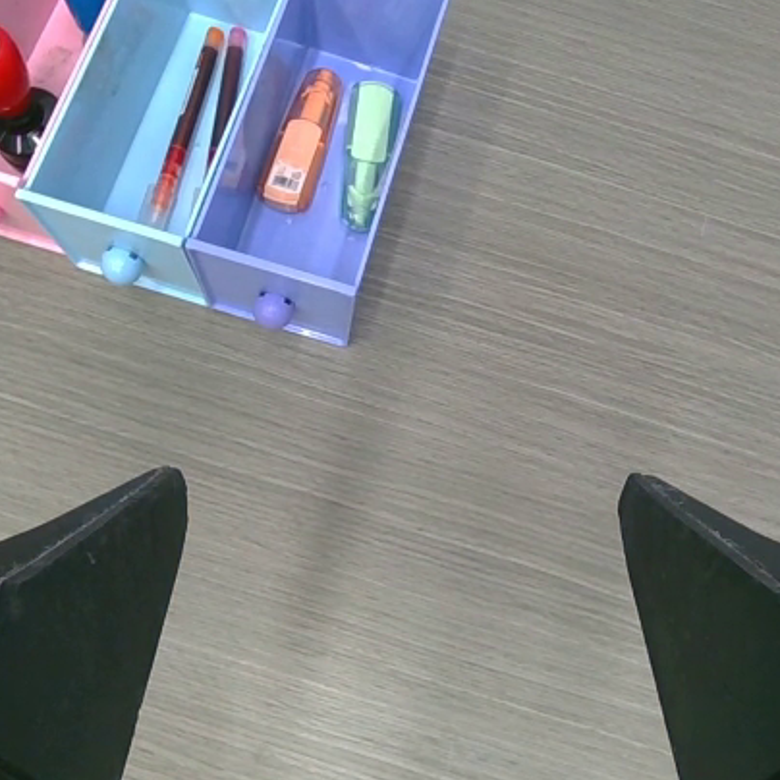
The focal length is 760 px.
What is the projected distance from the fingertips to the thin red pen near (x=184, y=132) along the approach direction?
11.2 in

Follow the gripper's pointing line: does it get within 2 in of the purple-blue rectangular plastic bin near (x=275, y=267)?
no

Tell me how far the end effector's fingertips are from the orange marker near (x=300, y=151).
11.5 in

